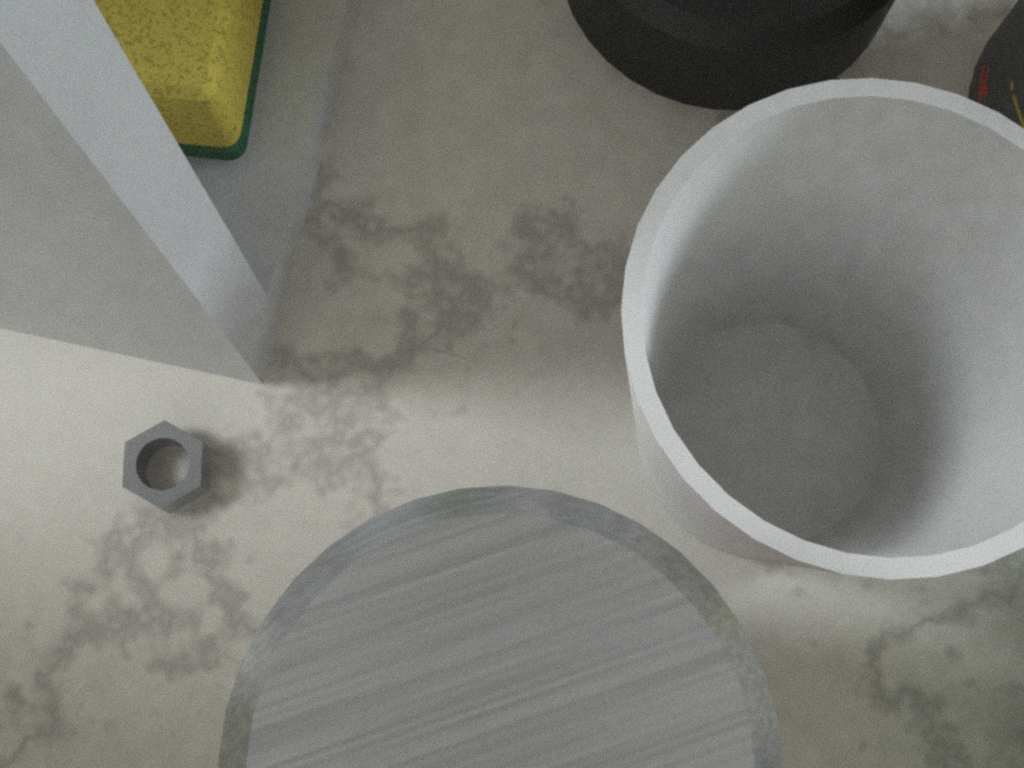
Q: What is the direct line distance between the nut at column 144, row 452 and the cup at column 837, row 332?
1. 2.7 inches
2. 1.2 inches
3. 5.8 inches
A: 3
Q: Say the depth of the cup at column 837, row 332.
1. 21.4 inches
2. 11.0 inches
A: 2
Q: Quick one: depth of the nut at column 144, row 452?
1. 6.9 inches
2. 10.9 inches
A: 2
